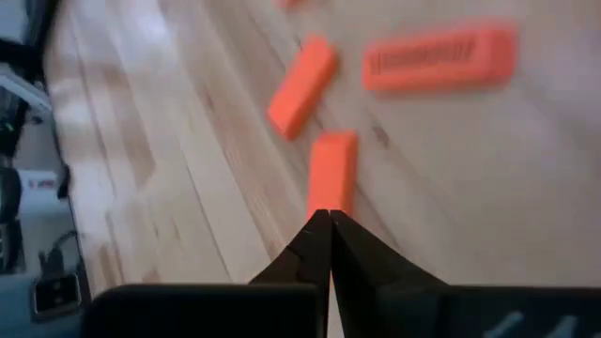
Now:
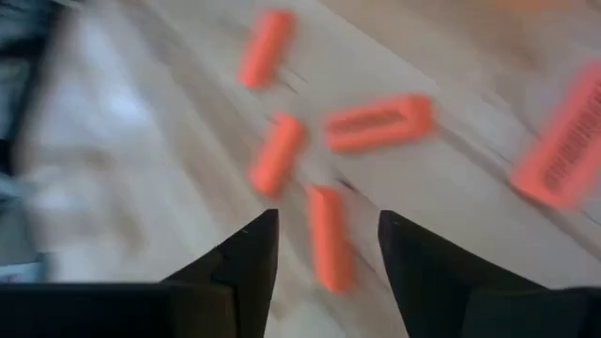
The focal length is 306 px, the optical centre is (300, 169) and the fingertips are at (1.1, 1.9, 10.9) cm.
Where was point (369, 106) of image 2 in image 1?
[427, 37]
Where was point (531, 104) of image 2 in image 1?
out of view
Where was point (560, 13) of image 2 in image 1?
out of view
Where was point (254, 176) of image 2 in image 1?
[271, 111]
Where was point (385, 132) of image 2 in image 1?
[443, 73]
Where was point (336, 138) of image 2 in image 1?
[376, 75]
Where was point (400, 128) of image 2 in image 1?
[467, 69]
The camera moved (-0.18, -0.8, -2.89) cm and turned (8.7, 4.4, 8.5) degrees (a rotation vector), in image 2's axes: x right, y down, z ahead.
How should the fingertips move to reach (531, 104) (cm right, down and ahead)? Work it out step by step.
In image 1: out of view, so can't triangulate
Depth ≈ 13.5 cm
Right of the camera = (x − centre x) × depth / focal length = (531 − 300) × 13.5 / 306 = 10.2 cm
Down from the camera = (y − centre y) × depth / focal length = (104 − 169) × 13.5 / 306 = -2.9 cm
Offset = (right, down, depth) − fingertips = (10.2, -2.9, 13.5) − (1.1, 1.9, 10.9) = (9.1, -4.8, 2.6) cm
Between the fingers? no
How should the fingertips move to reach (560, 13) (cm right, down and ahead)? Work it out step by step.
In image 1: out of view, so can't triangulate
Depth ≈ 13.2 cm
Right of the camera = (x − centre x) × depth / focal length = (560 − 300) × 13.2 / 306 = 11.2 cm
Down from the camera = (y − centre y) × depth / focal length = (13 − 169) × 13.2 / 306 = -6.7 cm
Offset = (right, down, depth) − fingertips = (11.2, -6.7, 13.2) − (1.1, 1.9, 10.9) = (10.1, -8.6, 2.3) cm
Between the fingers? no
